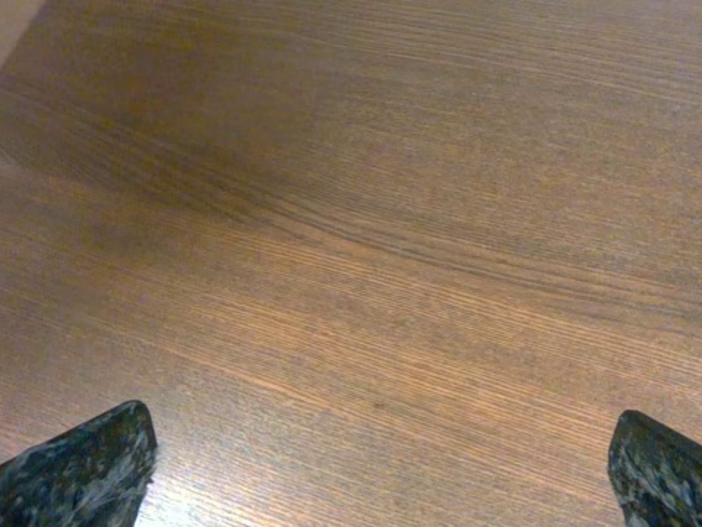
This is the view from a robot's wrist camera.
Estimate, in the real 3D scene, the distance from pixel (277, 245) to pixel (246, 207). 1.7 in
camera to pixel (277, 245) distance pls 13.7 in
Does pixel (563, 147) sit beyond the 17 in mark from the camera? nope
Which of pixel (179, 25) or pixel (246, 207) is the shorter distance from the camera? pixel (246, 207)
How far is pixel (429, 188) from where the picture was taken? 13.3 in
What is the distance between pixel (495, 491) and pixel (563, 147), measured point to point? 9.2 in
